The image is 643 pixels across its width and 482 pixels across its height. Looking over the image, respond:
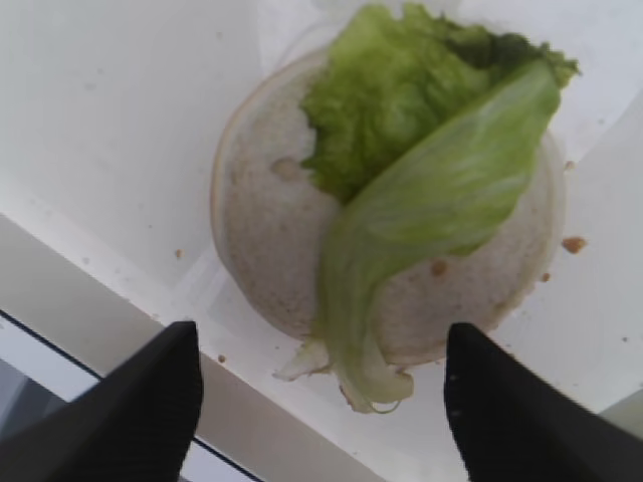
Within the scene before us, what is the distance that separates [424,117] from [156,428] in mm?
83

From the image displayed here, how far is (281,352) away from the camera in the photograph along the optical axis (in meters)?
0.174

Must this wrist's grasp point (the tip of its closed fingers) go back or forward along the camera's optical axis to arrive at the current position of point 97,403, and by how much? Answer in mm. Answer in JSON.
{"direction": "back", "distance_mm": 38}

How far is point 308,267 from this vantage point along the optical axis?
140mm

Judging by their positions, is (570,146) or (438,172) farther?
(570,146)

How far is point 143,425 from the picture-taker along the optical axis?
0.084 meters

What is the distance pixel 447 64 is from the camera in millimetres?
106

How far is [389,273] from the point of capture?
125 mm

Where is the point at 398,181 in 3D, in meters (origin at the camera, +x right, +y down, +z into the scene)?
(0.016, -0.010, 0.109)

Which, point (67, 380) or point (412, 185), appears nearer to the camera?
point (412, 185)

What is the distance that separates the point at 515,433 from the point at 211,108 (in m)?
0.107

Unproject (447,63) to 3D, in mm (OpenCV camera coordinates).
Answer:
(26, -35, 106)

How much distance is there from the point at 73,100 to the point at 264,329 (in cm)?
9.3

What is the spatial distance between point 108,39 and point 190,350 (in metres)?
0.086

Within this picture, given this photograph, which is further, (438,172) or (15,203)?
(15,203)

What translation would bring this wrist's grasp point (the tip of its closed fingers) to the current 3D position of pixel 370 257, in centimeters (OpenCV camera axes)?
(1.1, -2.5, 0.1)

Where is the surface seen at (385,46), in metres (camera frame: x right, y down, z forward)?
(0.013, -0.039, 0.108)

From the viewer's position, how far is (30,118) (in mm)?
146

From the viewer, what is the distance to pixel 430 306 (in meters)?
0.140

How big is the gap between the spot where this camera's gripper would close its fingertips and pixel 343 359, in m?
0.024

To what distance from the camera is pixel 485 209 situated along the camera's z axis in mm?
110

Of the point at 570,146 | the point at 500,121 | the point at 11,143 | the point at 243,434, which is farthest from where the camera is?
the point at 243,434

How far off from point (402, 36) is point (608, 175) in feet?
0.220

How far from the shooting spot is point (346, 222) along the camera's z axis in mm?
120

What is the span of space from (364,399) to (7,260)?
0.396 ft

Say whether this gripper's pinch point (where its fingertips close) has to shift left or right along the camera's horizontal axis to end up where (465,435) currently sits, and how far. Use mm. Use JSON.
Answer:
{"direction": "right", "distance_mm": 29}

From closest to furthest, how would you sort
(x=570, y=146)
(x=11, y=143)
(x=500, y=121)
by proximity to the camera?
1. (x=500, y=121)
2. (x=570, y=146)
3. (x=11, y=143)
